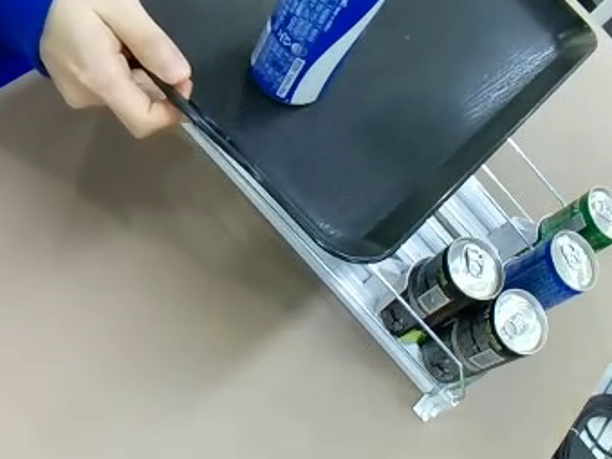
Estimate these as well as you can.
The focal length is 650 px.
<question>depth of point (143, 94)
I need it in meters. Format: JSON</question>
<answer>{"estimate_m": 0.364}</answer>
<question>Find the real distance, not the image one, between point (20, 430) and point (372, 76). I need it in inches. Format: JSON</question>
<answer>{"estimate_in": 14.3}</answer>
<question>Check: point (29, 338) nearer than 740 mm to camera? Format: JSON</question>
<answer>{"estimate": true}</answer>
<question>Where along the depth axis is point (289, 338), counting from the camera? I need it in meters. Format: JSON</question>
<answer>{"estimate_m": 0.539}</answer>
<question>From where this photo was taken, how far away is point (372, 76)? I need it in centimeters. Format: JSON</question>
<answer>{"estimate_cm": 46.6}</answer>
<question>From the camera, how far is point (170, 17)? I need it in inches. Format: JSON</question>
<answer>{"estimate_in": 16.9}</answer>
